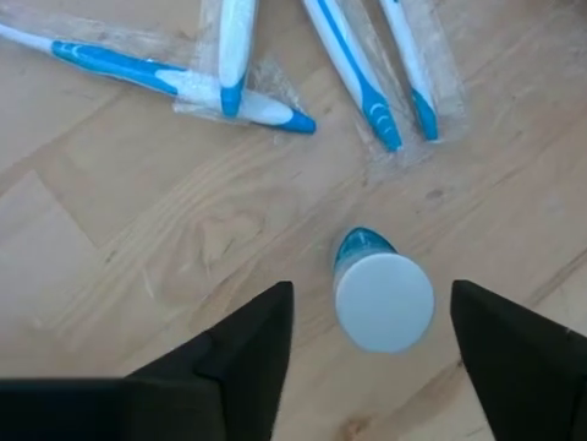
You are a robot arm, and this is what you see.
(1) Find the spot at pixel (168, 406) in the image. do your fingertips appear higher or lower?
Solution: Higher.
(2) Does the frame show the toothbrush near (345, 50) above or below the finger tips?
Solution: Above.
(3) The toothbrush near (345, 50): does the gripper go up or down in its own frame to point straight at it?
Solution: up
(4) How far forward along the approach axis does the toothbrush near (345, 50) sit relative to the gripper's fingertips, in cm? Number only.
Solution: 9.5
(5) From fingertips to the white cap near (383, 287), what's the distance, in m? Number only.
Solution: 0.012
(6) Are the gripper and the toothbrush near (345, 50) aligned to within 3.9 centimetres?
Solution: No.
